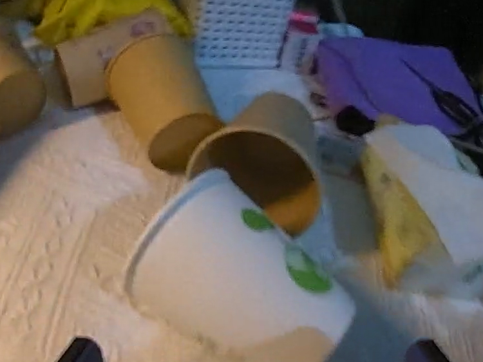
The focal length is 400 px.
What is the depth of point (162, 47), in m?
0.243
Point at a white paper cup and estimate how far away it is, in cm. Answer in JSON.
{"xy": [208, 266], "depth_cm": 14.6}
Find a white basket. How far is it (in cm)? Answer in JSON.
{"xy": [237, 2], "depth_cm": 31.4}
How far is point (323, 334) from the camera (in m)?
0.145
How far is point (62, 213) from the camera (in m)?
0.215
